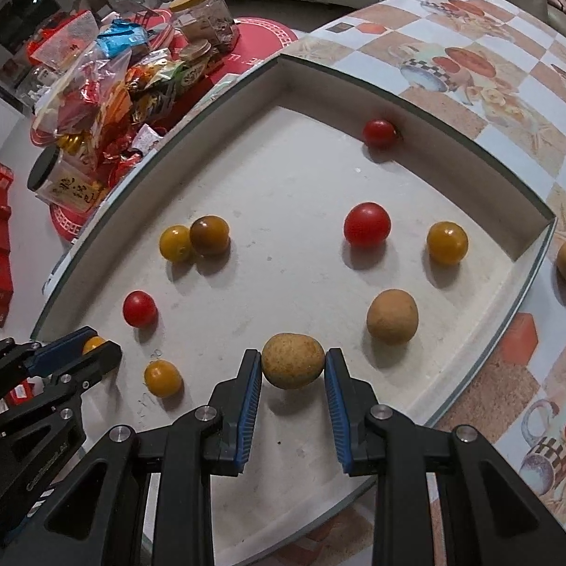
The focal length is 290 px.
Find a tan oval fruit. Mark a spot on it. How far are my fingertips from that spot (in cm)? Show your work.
Where the fingertips would meet: at (294, 365), depth ≈ 12.9 cm
Tan oval fruit: at (292, 361), depth ≈ 11.1 cm
Forward = object depth - fingertip depth = 11.1 - 12.9 = -1.8 cm
Right of the fingertips ≈ -0.1 cm
Down from the fingertips ≈ -0.7 cm
Total distance = √(forward² + right² + down²) = √((-1.8)² + (-0.1)² + (-0.7)²) = 1.9 cm
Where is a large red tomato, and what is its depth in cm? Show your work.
Pixel: (367, 224)
Edge pixels: (364, 250), (370, 202)
Span in pixels = √((370 - 364)² + (250 - 202)²) = 48 px
Physical span ≈ 2.4 cm
Depth = focal length · physical span / span in pixels = 290 · 2.4 / 48 = 14.5 cm
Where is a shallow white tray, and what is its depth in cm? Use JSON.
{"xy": [415, 121], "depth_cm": 13.7}
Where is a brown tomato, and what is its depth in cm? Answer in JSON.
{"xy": [210, 234], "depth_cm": 15.0}
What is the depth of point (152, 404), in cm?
15.3
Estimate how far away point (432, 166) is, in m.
0.15
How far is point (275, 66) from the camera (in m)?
0.17
